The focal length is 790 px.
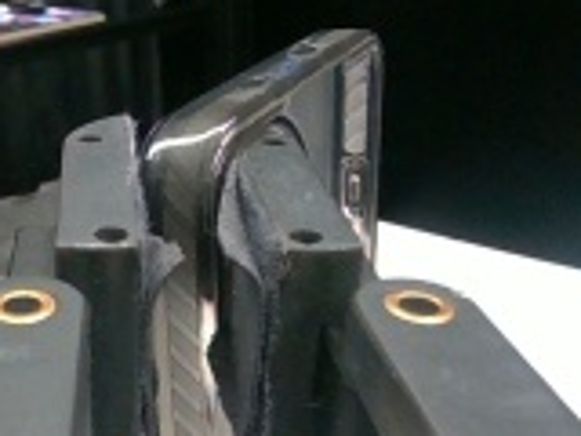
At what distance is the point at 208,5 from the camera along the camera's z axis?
1544 mm

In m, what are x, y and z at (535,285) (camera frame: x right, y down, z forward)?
(0.176, 0.050, 0.633)

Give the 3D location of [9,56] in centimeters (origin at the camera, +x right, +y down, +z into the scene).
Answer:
(-47.8, -27.7, 128.3)

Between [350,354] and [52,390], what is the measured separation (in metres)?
0.03

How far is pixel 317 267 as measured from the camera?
0.275 ft

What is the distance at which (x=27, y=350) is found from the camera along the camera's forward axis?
0.219ft

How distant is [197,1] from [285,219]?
4.982 ft

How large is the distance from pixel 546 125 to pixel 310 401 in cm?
127.3

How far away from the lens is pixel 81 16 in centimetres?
152.1

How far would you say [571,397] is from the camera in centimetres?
50.5

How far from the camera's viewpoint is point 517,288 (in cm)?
62.9

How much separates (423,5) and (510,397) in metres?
1.38

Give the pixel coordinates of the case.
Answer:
[303, 96]

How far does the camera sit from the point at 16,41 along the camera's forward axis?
4.281ft

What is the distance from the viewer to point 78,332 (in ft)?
0.23
